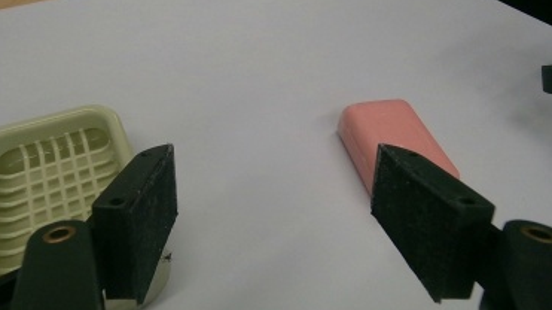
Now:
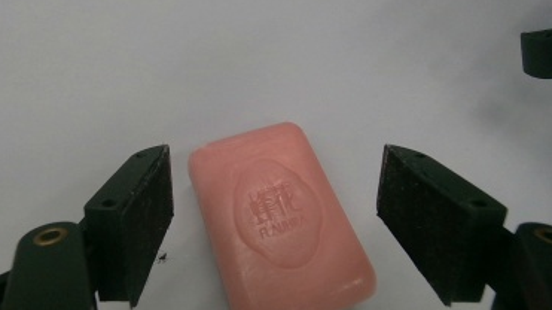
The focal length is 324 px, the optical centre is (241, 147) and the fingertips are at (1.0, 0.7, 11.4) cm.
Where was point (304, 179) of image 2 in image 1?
[414, 128]
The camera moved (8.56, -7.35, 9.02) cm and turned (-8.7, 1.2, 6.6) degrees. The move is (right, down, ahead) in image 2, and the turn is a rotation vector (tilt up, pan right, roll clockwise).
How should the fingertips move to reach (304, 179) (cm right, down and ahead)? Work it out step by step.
Match in image 1: (414, 128)
Lens distortion: small
Without the rotation = (414, 128) rotated by (8.7, -1.2, -6.6) degrees = (403, 59)
Disparity in y = 59 - 179 = -120 px
Pixels from centre = 59 - 147 = -88 px
Depth = (focal length × move down - pixels from centre × move ahead) / disparity = (324 × (-7.35) - (-88) × 9.02) / (-120) = (-2381.4 - (-793.76)) / (-120) = -1587.64 / (-120) = 13.2 cm
Right of the camera = (x - centre x) × depth / focal length = (304 - 241) × 13.2 / 324 = 2.6 cm
Down from the camera = (y - centre y) × depth / focal length = (179 - 147) × 13.2 / 324 = 1.3 cm
From the fingertips = (right, down, depth) - fingertips = (2.6, 1.3, 13.2) - (1.0, 0.7, 11.4) = (1.6, 0.6, 1.8) cm
Would closing now pinch that exact spot? no
